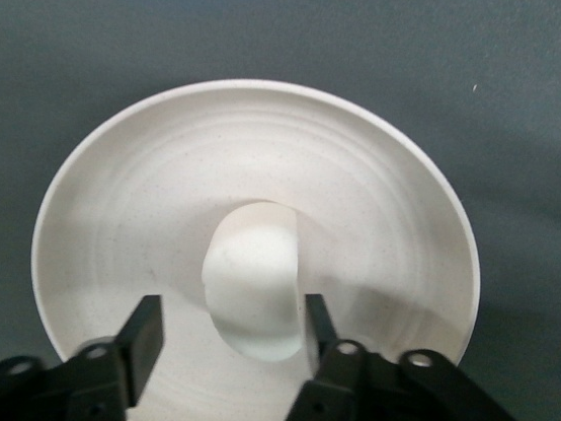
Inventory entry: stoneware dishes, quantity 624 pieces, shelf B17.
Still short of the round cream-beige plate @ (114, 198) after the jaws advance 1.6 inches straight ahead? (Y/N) N
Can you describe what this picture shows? A smooth white object with one rounded side and one straight side sits in a round off-white dish on a dark grey surface, with two black gripper fingers reaching in from the bottom.
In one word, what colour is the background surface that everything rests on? Grey
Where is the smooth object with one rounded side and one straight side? In a round off-white dish
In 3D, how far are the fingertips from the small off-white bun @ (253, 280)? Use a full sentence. The gap between the jaw tips and the small off-white bun @ (253, 280) is about 1.1 inches.
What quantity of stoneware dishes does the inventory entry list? The entry lists 624 pieces.
